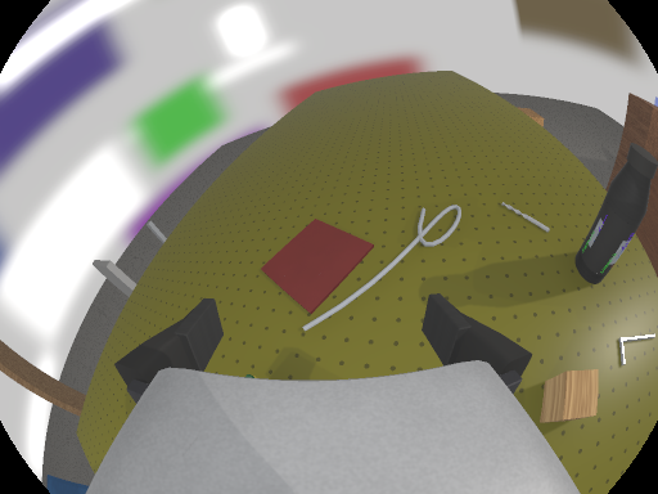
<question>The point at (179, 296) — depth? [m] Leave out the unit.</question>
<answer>0.297</answer>
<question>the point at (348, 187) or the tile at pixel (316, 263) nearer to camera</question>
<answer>tile at pixel (316, 263)</answer>
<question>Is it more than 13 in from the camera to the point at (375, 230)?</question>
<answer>no</answer>
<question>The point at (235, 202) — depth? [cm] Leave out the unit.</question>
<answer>43.8</answer>
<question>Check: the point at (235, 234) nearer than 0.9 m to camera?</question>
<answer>yes</answer>
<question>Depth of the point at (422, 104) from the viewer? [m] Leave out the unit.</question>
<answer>0.542</answer>
